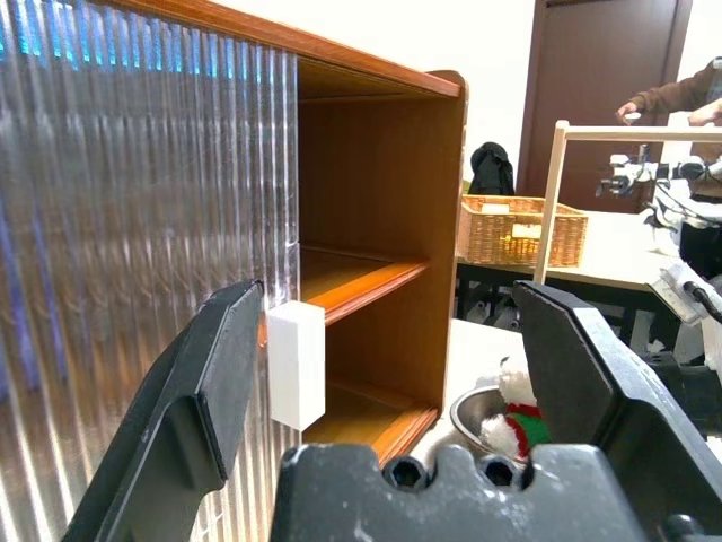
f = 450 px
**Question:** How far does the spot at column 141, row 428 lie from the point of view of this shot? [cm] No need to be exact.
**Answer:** The depth of the spot at column 141, row 428 is 6 cm.

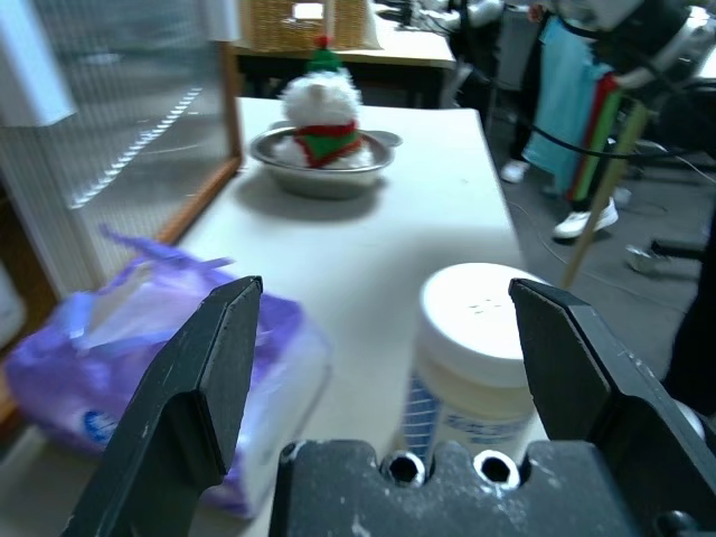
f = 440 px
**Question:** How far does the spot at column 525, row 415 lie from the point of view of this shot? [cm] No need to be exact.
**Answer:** The depth of the spot at column 525, row 415 is 18 cm.

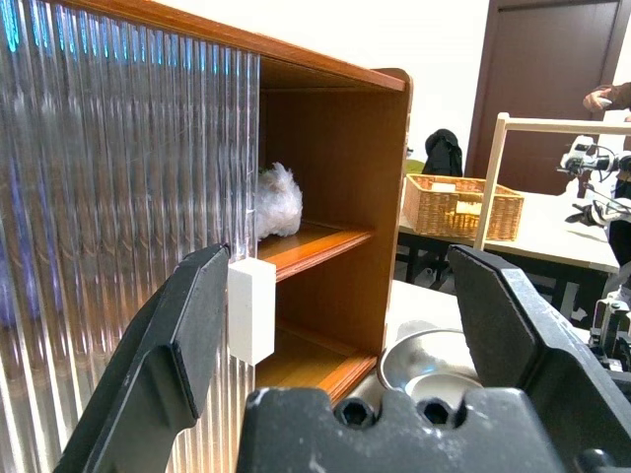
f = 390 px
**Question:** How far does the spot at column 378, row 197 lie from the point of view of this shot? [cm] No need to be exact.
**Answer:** The depth of the spot at column 378, row 197 is 42 cm.

